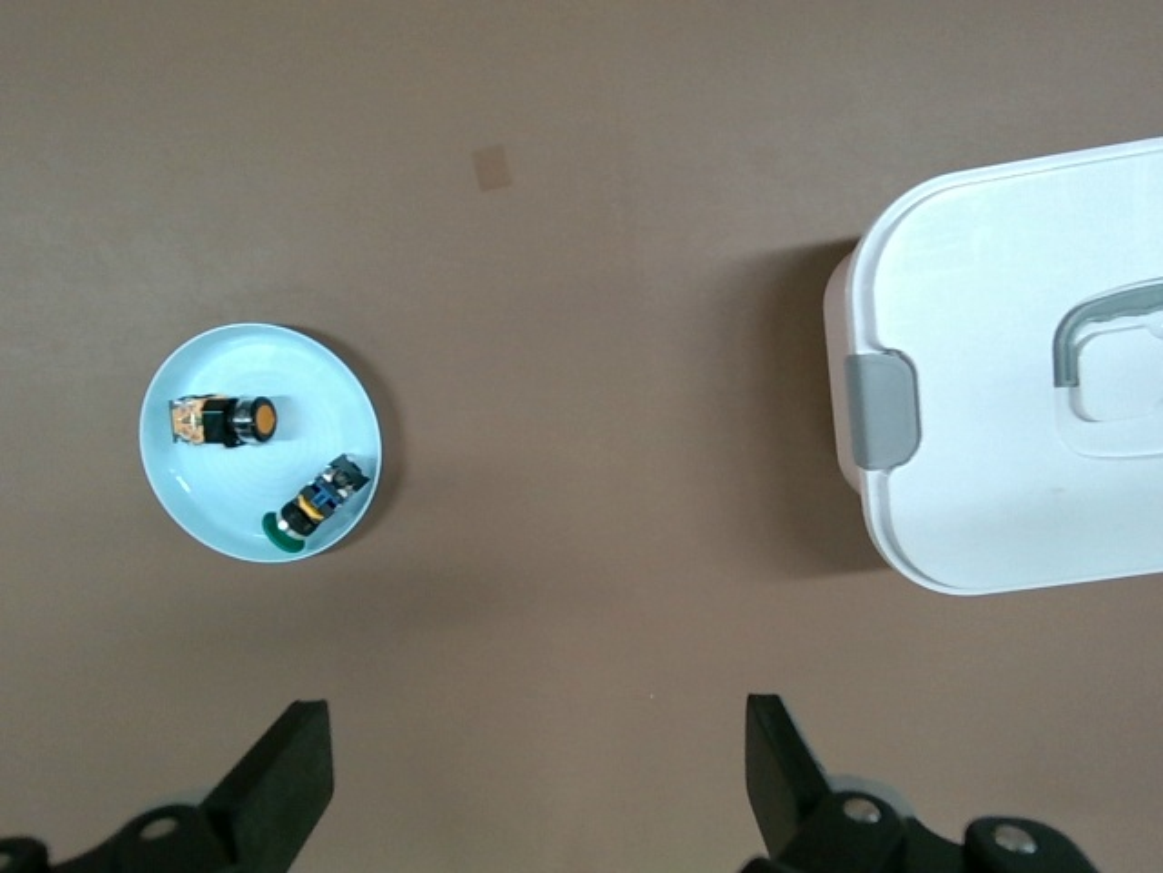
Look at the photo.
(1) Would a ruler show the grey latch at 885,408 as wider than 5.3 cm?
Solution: nope
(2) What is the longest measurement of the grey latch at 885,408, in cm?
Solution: Roughly 6.5 cm at its longest.
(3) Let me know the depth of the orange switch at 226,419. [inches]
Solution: Close to 20.3 in.
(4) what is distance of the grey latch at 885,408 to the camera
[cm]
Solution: 38.2 cm from the camera.
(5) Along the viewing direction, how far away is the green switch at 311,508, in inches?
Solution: The camera is 20.3 in from the green switch at 311,508.
